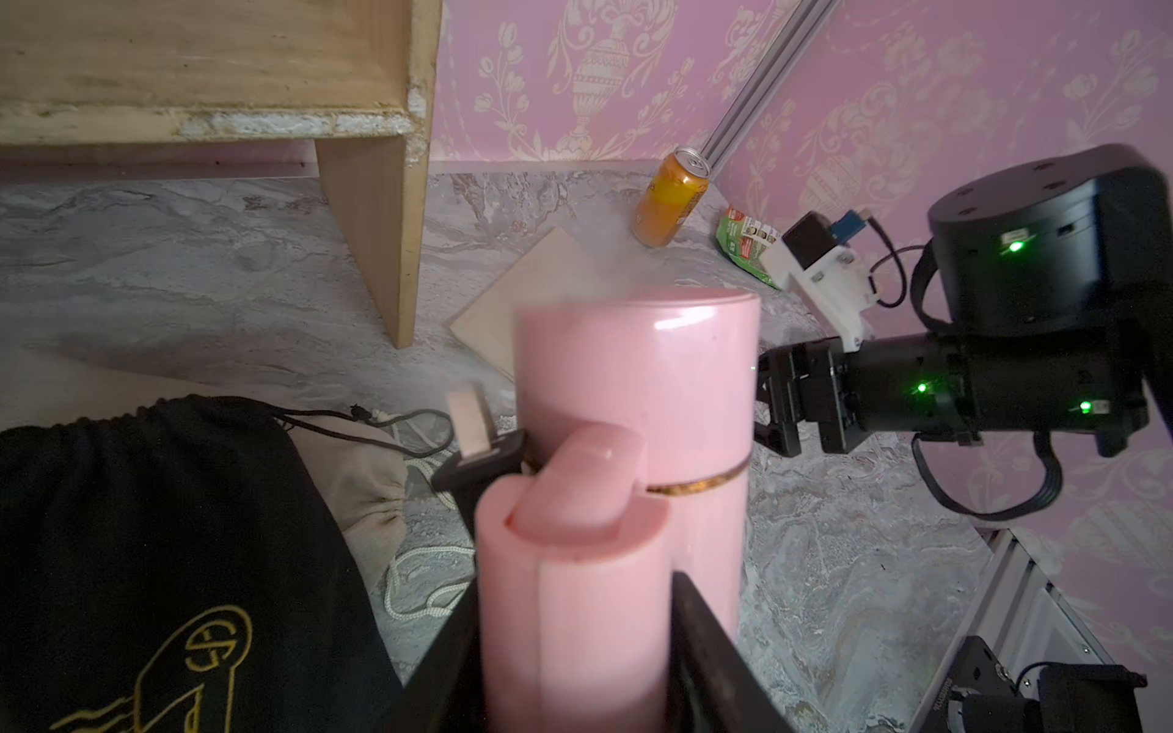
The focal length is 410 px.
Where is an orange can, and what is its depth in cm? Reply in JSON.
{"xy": [678, 187], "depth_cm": 50.7}
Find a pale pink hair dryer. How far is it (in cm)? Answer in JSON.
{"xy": [637, 383], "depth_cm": 8.1}
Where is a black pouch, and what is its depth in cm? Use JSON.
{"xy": [185, 606], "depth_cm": 17.4}
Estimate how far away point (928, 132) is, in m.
0.558
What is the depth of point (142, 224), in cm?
34.1
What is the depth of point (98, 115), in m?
0.143
